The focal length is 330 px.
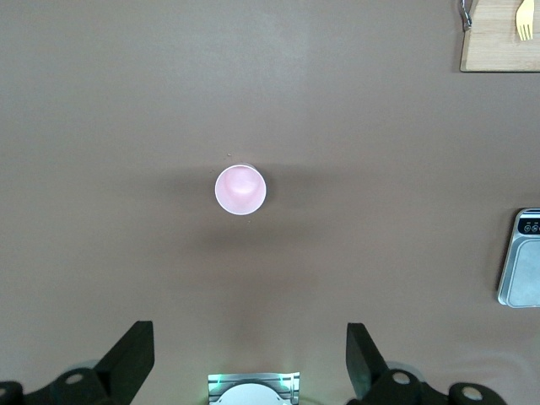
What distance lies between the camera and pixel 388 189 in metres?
0.588

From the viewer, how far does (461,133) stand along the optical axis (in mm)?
565

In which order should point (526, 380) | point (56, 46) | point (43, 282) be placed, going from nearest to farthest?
point (56, 46), point (43, 282), point (526, 380)

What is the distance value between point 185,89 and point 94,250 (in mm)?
332

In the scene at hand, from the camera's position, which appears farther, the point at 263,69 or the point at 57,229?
the point at 57,229

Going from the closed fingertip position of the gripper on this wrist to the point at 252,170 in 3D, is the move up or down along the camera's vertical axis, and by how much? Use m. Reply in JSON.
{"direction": "up", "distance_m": 0.123}

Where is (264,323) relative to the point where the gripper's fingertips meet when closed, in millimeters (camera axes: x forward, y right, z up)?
(496, -6, -175)

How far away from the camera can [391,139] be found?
22.09 inches

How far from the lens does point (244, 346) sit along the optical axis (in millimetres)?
675

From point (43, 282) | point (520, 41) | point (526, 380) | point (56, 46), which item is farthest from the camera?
point (526, 380)

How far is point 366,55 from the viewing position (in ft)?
1.700

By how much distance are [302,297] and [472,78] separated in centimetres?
49.0

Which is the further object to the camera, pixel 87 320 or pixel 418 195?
pixel 87 320

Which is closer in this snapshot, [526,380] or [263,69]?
[263,69]

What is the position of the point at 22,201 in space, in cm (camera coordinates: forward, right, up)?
(55.8, -43.1, 0.9)

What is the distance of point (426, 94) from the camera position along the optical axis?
0.541 metres

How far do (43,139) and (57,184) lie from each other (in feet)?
0.249

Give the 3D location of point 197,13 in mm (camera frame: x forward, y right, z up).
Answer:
(487, -112, 290)

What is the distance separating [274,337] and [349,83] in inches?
19.90

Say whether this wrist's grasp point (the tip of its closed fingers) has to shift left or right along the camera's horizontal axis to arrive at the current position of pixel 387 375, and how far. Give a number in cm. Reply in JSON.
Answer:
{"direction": "right", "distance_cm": 4.8}

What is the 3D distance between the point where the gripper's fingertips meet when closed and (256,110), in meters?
0.431

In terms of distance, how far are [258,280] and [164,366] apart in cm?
28.3

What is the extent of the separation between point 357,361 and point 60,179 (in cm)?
58.7

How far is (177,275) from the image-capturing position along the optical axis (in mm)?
617

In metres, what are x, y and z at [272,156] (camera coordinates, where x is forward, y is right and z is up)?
(0.560, -0.001, 0.085)

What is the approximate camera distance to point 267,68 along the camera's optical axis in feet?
1.694

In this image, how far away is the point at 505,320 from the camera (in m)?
0.691
